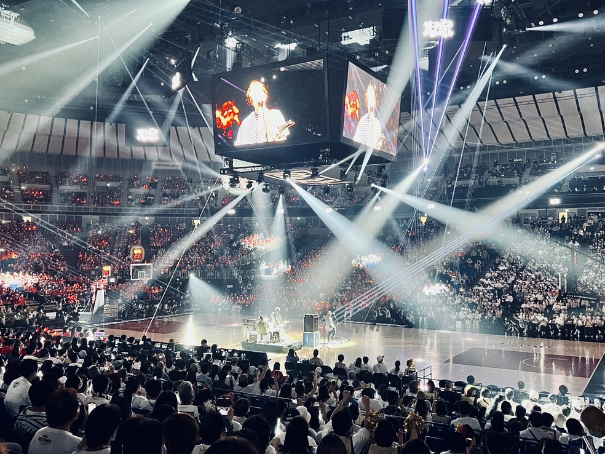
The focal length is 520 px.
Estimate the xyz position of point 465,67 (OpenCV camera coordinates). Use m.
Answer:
(4.62, -4.50, 14.68)

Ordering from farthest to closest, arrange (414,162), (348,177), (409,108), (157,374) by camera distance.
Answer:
(414,162) → (409,108) → (348,177) → (157,374)

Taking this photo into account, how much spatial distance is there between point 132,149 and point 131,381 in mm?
33980

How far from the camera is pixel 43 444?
147 inches

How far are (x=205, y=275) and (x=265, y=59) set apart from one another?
677 inches

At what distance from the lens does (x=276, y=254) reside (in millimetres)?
37928

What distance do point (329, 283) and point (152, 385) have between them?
25981mm

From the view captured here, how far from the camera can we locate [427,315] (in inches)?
1007

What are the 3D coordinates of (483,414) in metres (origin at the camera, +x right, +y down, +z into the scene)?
(2.92, 3.02, 8.33)

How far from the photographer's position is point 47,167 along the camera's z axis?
121ft

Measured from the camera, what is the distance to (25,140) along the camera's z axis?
3490 centimetres

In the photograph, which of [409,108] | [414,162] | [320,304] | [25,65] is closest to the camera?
[409,108]

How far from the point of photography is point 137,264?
30.3 metres

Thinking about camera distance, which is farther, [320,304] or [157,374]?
[320,304]

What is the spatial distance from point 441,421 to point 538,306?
18.1 m

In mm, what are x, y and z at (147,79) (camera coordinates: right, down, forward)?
(-7008, -6699, 23486)

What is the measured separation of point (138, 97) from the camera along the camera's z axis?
1052 inches

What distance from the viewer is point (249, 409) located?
297 inches

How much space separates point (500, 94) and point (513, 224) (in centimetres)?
1335

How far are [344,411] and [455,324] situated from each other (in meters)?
21.1

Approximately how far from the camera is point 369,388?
28.0 feet

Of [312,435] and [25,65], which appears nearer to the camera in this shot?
[312,435]

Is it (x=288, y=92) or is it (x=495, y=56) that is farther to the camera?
(x=495, y=56)
